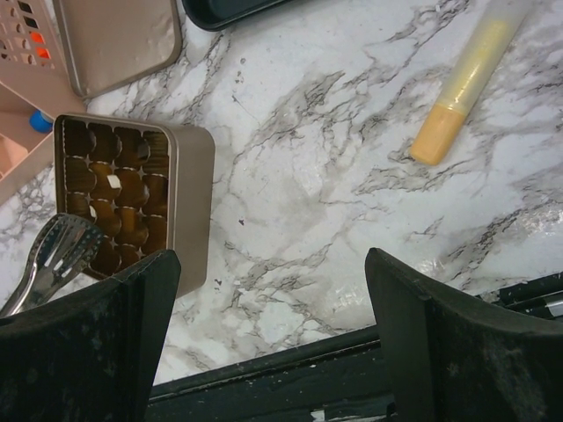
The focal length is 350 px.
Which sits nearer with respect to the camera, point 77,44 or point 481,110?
point 481,110

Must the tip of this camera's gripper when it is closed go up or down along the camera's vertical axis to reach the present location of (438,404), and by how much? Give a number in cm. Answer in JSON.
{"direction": "down", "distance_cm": 2.5}

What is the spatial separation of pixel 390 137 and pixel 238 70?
159mm

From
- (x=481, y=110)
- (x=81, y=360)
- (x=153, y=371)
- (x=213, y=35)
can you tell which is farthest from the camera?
(x=213, y=35)

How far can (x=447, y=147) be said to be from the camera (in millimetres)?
247

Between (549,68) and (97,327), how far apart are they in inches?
11.34

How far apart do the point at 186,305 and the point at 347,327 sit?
0.659 feet

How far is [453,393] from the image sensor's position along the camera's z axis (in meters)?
0.073

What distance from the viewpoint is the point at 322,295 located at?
0.328 meters

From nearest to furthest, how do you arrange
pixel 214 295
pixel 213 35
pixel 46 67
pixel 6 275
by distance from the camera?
1. pixel 213 35
2. pixel 214 295
3. pixel 46 67
4. pixel 6 275

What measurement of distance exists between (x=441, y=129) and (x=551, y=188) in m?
0.084

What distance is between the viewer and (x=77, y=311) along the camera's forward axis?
3.19 inches

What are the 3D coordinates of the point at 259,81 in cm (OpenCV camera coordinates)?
(-2.3, -12.4, 32.2)

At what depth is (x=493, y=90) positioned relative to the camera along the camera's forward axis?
239 mm

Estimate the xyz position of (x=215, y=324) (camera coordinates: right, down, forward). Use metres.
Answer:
(-0.079, 0.129, 0.398)

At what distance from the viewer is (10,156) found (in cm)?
49.9

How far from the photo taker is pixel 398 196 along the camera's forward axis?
281mm

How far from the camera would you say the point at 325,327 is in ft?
1.090

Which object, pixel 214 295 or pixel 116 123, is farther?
pixel 214 295

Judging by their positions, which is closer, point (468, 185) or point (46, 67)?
point (468, 185)

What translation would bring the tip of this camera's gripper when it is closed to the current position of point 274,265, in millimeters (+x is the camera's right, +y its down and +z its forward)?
(-5, 33, 199)

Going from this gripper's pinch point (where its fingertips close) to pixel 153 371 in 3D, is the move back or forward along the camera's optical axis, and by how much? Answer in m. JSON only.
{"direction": "back", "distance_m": 0.029}

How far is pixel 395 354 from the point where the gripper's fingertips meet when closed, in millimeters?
63

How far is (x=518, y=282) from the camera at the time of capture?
25.1 cm

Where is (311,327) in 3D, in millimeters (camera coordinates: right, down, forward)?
(27, 112, 339)

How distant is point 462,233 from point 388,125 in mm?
102

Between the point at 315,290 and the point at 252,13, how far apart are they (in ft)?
0.835
